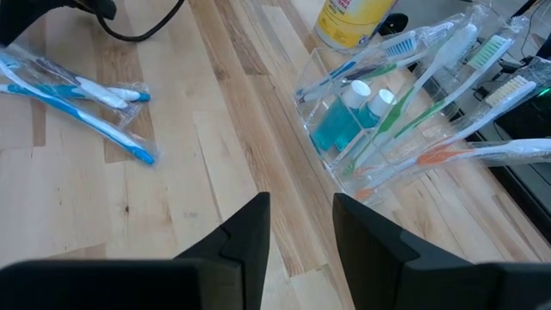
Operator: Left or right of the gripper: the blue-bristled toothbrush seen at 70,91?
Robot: Left
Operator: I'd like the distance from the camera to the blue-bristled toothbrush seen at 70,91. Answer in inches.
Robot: 10.7 inches
